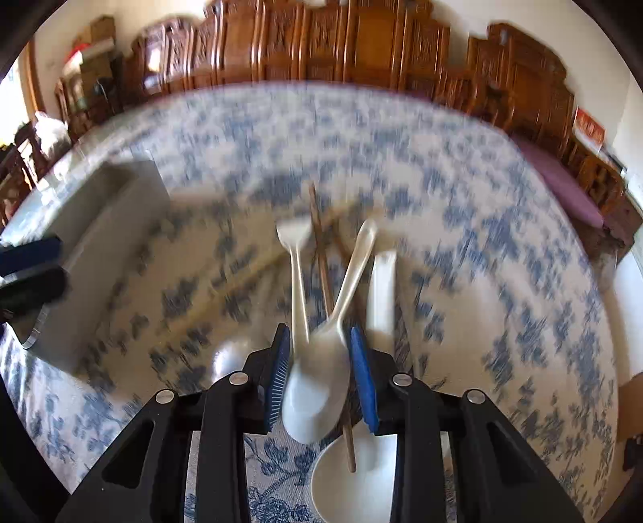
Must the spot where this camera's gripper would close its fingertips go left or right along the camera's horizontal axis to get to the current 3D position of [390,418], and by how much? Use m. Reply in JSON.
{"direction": "right", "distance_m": 0.020}

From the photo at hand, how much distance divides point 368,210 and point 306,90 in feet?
1.512

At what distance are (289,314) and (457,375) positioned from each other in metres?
0.114

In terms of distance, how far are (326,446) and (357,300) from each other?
9.1cm

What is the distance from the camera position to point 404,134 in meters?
0.325

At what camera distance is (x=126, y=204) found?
0.152 meters

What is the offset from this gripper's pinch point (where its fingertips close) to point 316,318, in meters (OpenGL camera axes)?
(-0.003, 0.008, -0.022)

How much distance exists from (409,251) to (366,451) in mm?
144

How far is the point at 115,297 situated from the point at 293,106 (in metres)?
0.422

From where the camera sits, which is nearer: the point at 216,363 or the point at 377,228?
the point at 216,363

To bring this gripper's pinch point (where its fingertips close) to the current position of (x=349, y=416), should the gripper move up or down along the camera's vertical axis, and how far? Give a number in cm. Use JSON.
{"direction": "down", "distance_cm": 3.9}

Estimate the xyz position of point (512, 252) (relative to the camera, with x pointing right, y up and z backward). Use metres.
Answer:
(0.191, 0.019, -0.190)

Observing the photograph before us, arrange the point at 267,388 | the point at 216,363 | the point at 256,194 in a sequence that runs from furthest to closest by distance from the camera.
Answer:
the point at 256,194 → the point at 216,363 → the point at 267,388

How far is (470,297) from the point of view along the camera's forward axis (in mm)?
160

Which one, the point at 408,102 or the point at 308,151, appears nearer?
the point at 308,151

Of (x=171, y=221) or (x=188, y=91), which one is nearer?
(x=171, y=221)

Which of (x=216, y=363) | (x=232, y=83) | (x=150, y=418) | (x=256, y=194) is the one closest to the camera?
(x=150, y=418)

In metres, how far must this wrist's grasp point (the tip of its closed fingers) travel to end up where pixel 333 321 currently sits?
0.012

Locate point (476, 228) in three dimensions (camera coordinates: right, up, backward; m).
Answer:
(0.153, 0.042, -0.205)

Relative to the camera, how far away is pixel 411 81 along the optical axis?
2.774 ft

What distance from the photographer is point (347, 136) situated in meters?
0.305

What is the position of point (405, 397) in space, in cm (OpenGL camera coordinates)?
(2.7, -4.0, -6.9)

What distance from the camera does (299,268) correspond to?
0.155 meters

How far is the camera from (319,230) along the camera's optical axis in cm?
19.1

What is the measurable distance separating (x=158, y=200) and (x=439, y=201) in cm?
27.7

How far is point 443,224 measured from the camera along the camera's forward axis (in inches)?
8.07

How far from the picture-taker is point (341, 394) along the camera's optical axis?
10.9cm
